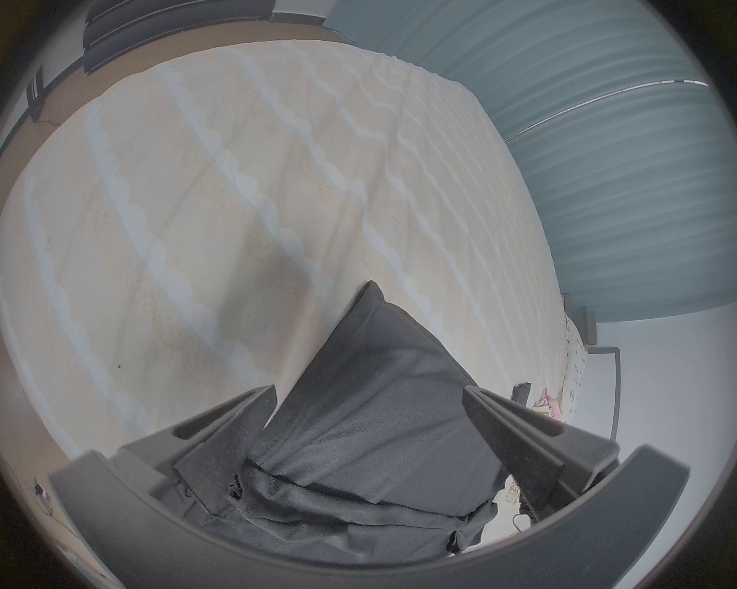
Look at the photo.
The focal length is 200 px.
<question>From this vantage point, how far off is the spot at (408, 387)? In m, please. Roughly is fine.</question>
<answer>Close to 0.17 meters.</answer>
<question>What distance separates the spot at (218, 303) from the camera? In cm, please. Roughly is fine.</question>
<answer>The spot at (218, 303) sits about 10 centimeters away.</answer>
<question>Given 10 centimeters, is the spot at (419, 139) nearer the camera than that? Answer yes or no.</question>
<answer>no</answer>
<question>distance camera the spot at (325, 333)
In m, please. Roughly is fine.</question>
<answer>0.14 meters, roughly.</answer>
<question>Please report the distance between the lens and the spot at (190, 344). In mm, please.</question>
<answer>The depth is 92 millimeters.</answer>
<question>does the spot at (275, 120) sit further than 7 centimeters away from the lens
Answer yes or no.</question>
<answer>yes</answer>
